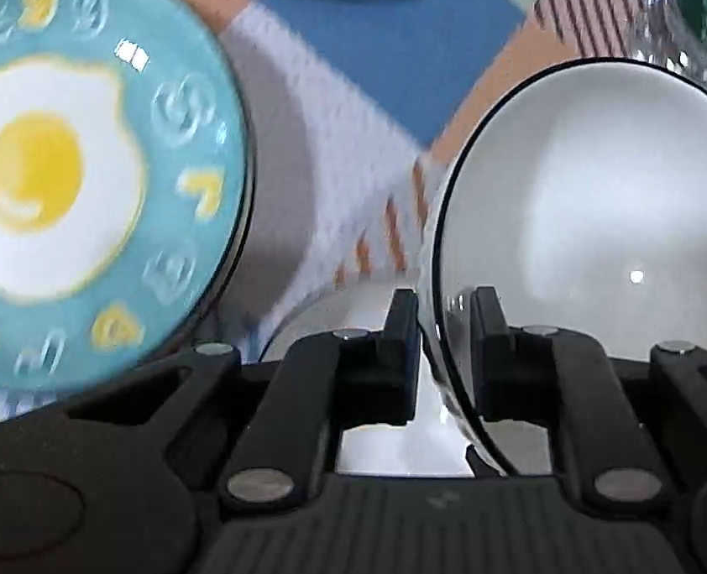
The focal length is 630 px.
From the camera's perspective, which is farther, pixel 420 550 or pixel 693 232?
pixel 693 232

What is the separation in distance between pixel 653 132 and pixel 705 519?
13.2 centimetres

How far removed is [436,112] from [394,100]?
2.5cm

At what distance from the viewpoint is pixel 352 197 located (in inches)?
12.44

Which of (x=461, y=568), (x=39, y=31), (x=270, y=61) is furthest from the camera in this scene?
(x=270, y=61)

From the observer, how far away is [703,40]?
303mm

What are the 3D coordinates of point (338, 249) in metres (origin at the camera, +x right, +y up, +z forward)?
(-0.007, 0.018, 0.312)

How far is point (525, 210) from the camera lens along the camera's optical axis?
0.542 feet

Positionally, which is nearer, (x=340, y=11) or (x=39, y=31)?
(x=39, y=31)

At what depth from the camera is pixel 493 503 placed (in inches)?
2.48

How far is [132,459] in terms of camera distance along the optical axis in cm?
7.0

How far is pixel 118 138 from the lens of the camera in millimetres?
270

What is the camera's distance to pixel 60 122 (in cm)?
26.4

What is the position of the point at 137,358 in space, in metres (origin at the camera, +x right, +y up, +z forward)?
(-0.086, -0.031, 0.238)

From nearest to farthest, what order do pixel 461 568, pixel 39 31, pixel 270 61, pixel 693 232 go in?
pixel 461 568 → pixel 693 232 → pixel 39 31 → pixel 270 61

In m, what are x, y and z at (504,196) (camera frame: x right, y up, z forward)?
(0.041, 0.024, 0.164)

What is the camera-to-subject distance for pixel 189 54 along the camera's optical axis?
0.863 ft

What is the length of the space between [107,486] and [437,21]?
0.336 m

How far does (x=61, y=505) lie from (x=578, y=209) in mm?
148

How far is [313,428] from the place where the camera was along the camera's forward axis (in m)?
0.079

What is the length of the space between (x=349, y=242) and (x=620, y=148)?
17.2cm

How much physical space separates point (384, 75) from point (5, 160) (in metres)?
0.205

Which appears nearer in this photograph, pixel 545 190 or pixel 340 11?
pixel 545 190
